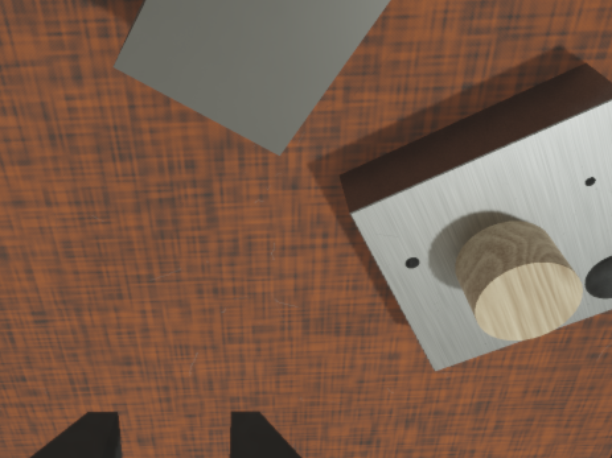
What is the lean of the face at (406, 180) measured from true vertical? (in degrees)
1 degree
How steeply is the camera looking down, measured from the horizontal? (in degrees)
54 degrees
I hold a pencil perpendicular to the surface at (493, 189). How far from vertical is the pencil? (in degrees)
0 degrees
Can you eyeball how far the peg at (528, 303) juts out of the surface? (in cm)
3cm
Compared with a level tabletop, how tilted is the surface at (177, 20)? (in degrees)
0 degrees
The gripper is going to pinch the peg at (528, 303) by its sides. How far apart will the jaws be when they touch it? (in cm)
4cm
